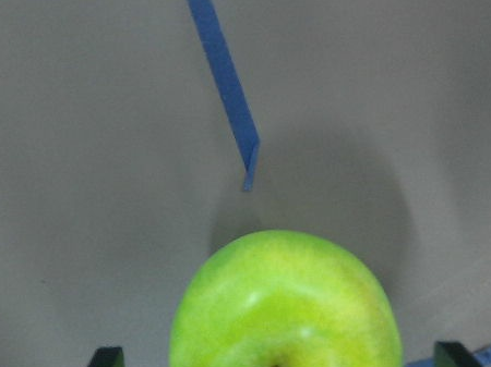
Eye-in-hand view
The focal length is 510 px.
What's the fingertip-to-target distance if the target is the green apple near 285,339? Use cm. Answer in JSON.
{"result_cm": 0.6}
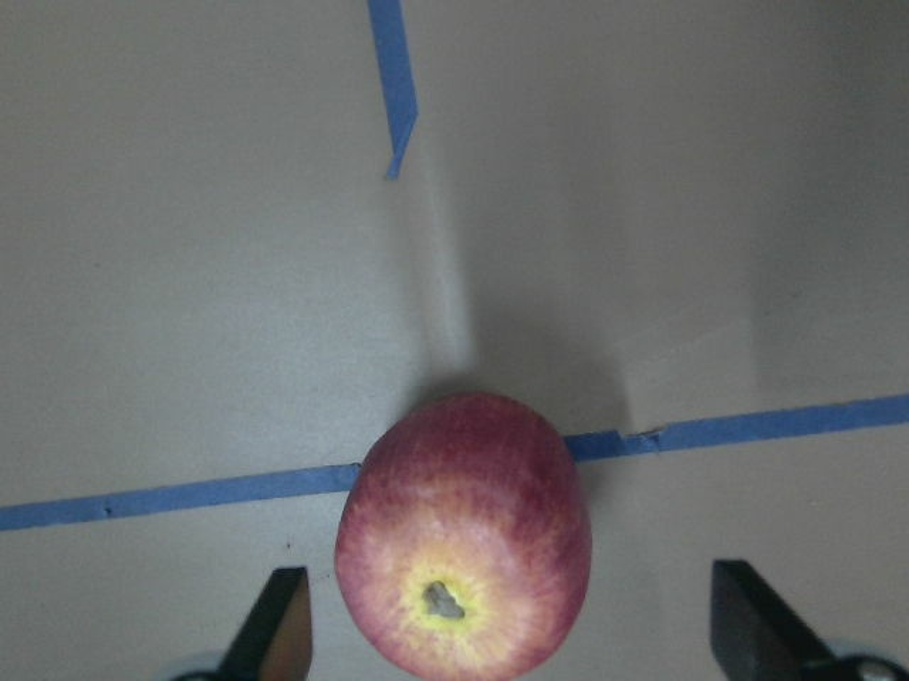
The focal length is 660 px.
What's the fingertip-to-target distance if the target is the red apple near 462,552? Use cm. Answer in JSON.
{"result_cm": 1.4}
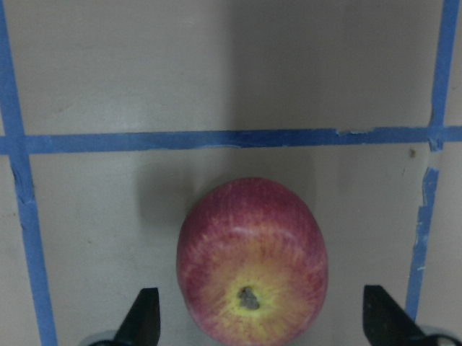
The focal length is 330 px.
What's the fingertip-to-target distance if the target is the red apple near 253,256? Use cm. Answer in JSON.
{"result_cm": 3.1}
